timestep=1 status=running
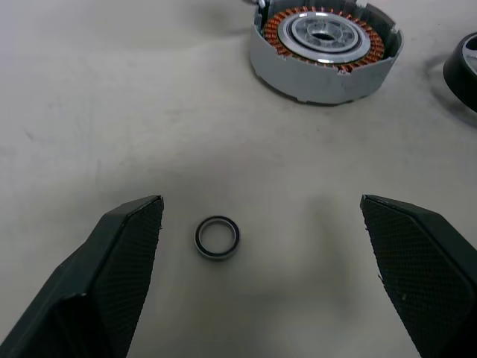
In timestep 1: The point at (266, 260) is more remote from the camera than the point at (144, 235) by 3.6 centimeters.
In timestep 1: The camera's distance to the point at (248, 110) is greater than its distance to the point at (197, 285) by 5.8 centimeters.
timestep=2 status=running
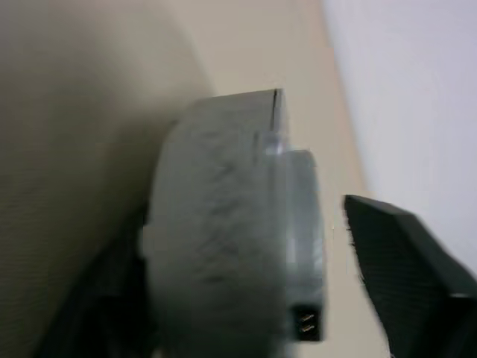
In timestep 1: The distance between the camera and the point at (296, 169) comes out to 14.7 centimeters.
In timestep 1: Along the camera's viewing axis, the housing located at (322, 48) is 17.0 centimeters out.
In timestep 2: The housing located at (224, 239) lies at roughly 6.1 centimeters from the camera.
